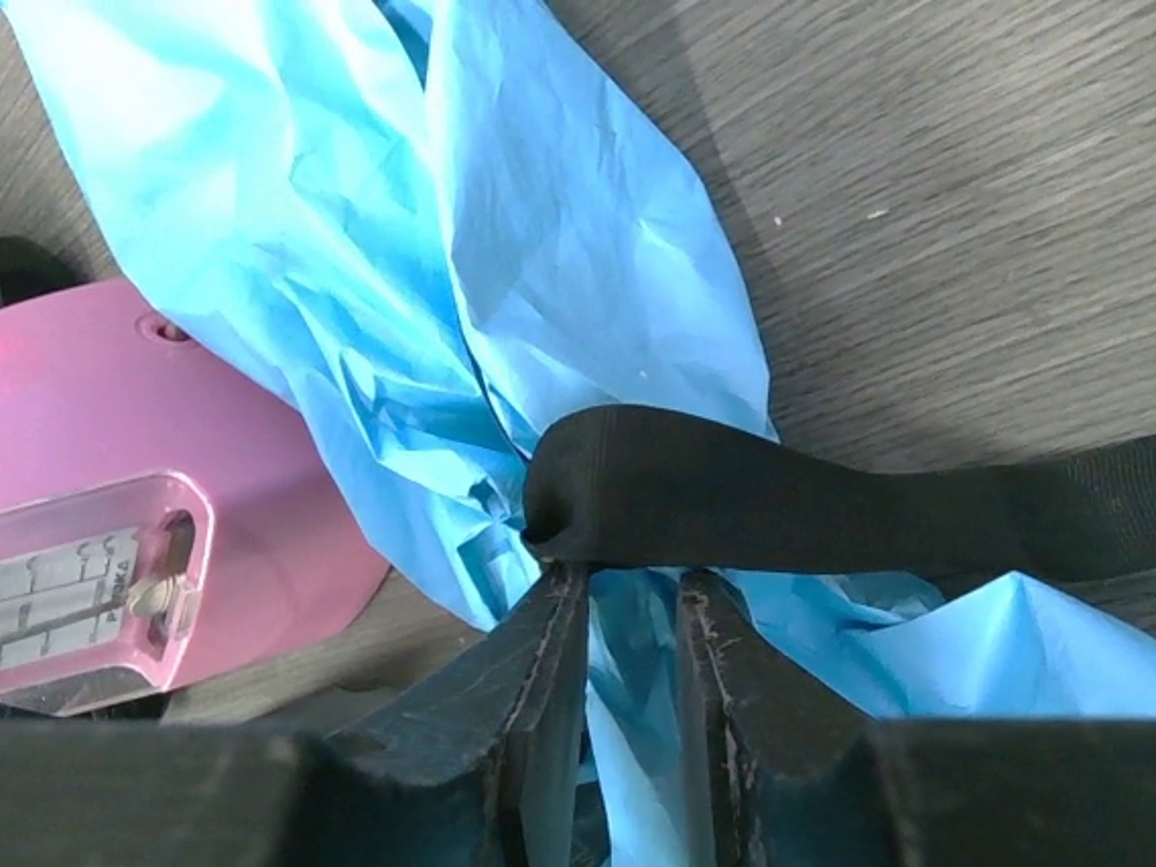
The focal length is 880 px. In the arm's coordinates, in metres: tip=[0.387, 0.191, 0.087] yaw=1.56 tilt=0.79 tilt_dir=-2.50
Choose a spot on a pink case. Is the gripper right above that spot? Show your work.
Pink case: at (47, 427)
Spot straight below the gripper: (629, 589)
Offset right in the image ≈ -0.154 m
Offset up in the image ≈ 0.013 m
Image right, in the arm's axes = (cos(yaw), sin(yaw)) = (cos(1.56), sin(1.56)) = (0.011, 1.000)
Image up, in the arm's axes = (-sin(yaw), cos(yaw)) = (-1.000, 0.011)
Move = offset right * image right + offset up * image up = -0.154 * (0.011, 1.000) + 0.013 * (-1.000, 0.011) = (-0.015, -0.154) m
Target = tip + move = (0.387, 0.191) + (-0.015, -0.154) = (0.372, 0.037) m
Length of the move = sqrt((-0.015)^2 + (-0.154)^2) = 0.155 m
Lined up (within 0.02 m)? 0.155 >= 0.02, so no
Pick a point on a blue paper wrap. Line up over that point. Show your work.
Blue paper wrap: at (393, 197)
Spot straight below the gripper: (629, 589)
Offset right in the image ≈ -0.052 m
Offset up in the image ≈ 0.064 m
Image right, in the arm's axes = (cos(yaw), sin(yaw)) = (cos(1.56), sin(1.56)) = (0.011, 1.000)
Image up, in the arm's axes = (-sin(yaw), cos(yaw)) = (-1.000, 0.011)
Move = offset right * image right + offset up * image up = -0.052 * (0.011, 1.000) + 0.064 * (-1.000, 0.011) = (-0.065, -0.051) m
Target = tip + move = (0.387, 0.191) + (-0.065, -0.051) = (0.322, 0.140) m
Length of the move = sqrt((-0.065)^2 + (-0.051)^2) = 0.083 m
Already lined up (within 0.02 m)? 0.083 >= 0.02, so no
